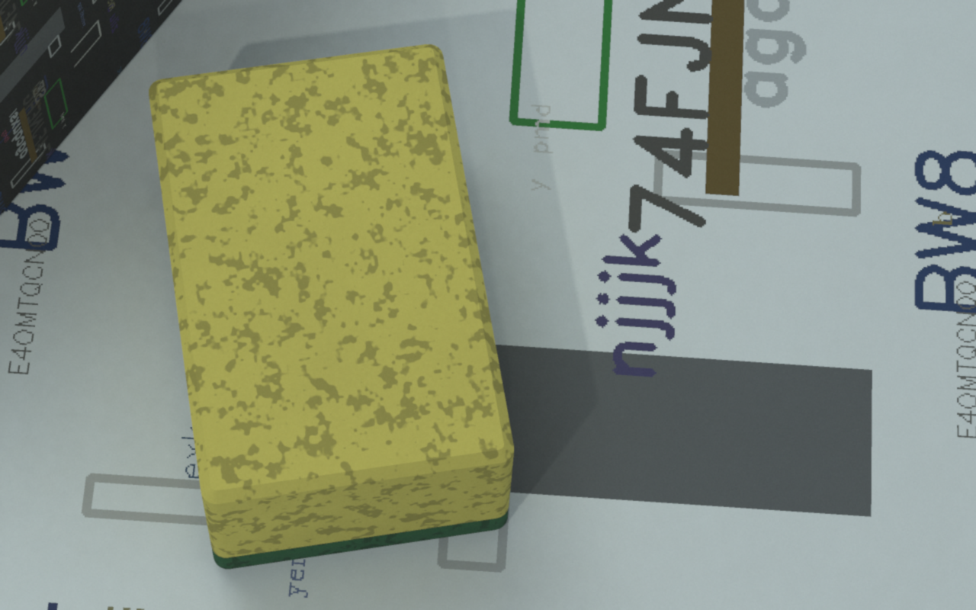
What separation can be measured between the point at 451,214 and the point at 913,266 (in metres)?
0.108

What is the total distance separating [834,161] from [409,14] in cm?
9.9

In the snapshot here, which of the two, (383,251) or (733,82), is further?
(733,82)

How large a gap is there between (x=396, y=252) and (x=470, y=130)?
0.066m

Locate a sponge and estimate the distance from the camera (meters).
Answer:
(331,306), 0.552 meters

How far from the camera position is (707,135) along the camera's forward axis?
2.021 feet

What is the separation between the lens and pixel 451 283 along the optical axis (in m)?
0.555

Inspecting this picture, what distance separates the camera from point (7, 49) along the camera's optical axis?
1.837 feet

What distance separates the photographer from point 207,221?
22.01 inches

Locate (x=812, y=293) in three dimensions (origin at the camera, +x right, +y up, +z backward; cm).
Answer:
(6.9, 0.2, -60.1)

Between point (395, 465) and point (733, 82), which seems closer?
point (395, 465)

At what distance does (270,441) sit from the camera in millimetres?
540

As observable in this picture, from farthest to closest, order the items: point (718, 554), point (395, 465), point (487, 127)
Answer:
point (487, 127), point (718, 554), point (395, 465)

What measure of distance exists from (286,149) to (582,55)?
0.087 meters

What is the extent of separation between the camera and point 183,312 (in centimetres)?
55.2

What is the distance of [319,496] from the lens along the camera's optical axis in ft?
1.777

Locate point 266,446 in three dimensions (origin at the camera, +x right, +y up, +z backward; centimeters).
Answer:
(-4.2, -2.7, -54.0)

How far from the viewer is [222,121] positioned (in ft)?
1.865
